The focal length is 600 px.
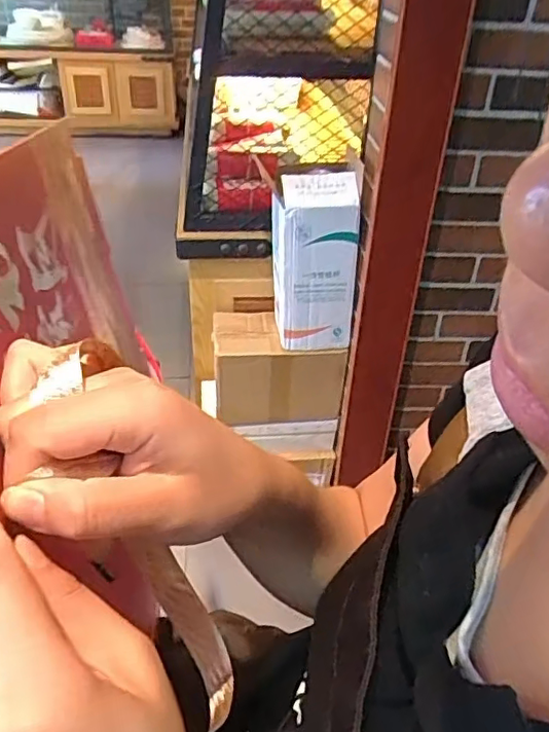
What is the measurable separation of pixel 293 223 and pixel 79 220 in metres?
0.575

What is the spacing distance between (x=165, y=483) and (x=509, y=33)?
3.036 ft

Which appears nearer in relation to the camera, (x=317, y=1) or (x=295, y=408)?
(x=317, y=1)

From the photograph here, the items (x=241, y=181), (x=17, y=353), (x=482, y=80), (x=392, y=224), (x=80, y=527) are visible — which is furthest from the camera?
(x=241, y=181)

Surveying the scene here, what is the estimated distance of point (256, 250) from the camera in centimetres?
120.8

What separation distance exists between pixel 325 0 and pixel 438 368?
70.0cm

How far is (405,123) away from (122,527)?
2.797 ft

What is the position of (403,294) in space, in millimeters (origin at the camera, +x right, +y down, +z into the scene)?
(242, -134, 1128)

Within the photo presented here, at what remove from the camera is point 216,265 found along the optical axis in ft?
3.951

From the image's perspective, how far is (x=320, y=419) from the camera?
129.3 cm

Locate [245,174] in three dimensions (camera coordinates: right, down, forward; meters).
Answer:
(-0.056, -0.365, 1.149)

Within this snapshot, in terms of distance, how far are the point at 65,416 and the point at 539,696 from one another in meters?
0.189

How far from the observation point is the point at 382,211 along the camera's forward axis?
1.004m

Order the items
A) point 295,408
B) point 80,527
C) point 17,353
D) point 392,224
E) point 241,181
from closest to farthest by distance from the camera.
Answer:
point 80,527 < point 17,353 < point 392,224 < point 241,181 < point 295,408

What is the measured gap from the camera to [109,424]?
224mm

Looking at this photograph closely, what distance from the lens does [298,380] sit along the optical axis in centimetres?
121.9

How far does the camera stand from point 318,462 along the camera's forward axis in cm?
132.3

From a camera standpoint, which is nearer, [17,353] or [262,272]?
[17,353]

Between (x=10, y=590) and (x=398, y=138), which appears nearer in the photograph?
(x=10, y=590)

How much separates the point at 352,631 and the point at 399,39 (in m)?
0.834

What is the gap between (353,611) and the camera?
28.0cm

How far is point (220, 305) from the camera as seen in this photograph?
1.264 m

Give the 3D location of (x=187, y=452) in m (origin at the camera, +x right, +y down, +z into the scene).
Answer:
(-0.035, 0.035, 0.240)
